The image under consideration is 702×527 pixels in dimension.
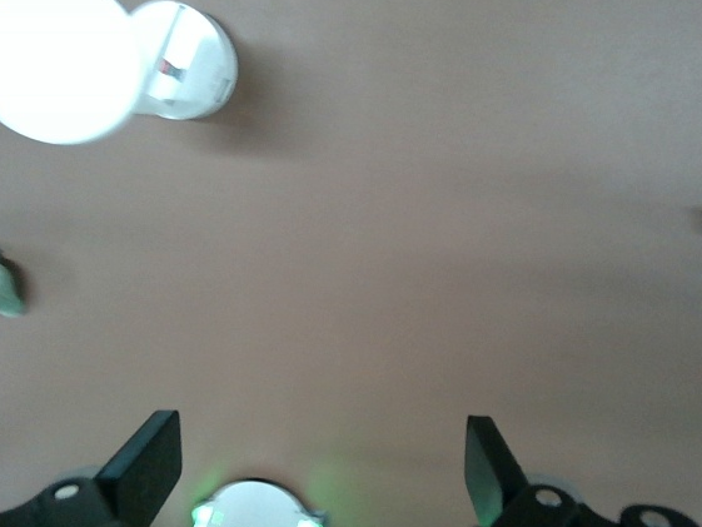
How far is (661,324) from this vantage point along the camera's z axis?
1.937 ft

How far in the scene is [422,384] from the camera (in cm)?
64.4

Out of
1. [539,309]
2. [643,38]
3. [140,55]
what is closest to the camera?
[140,55]

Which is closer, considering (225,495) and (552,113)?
(552,113)

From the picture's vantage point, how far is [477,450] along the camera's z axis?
135 mm

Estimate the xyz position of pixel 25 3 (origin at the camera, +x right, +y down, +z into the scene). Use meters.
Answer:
(-0.224, -0.179, 0.332)

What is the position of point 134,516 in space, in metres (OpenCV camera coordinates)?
(-0.054, 0.064, 0.122)

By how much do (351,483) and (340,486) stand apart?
0.62 inches

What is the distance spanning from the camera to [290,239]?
0.597m

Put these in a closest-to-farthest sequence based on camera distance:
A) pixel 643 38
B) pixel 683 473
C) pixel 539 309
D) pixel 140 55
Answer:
pixel 140 55
pixel 643 38
pixel 539 309
pixel 683 473

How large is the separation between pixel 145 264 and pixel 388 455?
1.377 ft

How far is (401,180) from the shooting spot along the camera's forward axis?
564 millimetres

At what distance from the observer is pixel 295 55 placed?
0.531m

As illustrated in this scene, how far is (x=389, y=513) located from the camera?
0.717 metres

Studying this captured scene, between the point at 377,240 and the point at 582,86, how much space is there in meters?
0.281

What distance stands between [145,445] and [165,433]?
0.040 feet

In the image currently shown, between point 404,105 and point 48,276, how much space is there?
512 millimetres

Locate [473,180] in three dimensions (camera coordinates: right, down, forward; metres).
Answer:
(0.141, -0.095, 0.556)

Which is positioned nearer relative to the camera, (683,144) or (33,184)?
(683,144)

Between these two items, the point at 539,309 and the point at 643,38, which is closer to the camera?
the point at 643,38

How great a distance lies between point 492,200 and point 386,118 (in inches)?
6.11

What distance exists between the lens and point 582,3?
49.0 cm

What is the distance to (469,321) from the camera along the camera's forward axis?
61.0cm
